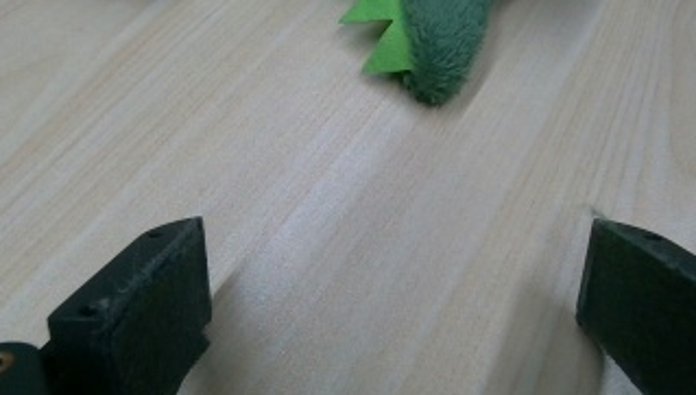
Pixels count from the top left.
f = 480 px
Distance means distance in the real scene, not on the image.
The Euclidean distance from the point at x=457, y=241 to the point at x=110, y=25 measures 0.124 m.
As far as I can tell, the point at x=457, y=241 is 0.111 m from the camera.
The point at x=441, y=199 is at a depth of 0.117 m.
The z-distance from the camera to the point at x=411, y=350 is 0.099 m.
The distance separating the point at x=398, y=206 and the point at x=585, y=334 is roughly 0.050 m.
The distance from the camera to the point at x=398, y=206 comes out to 0.116 m.
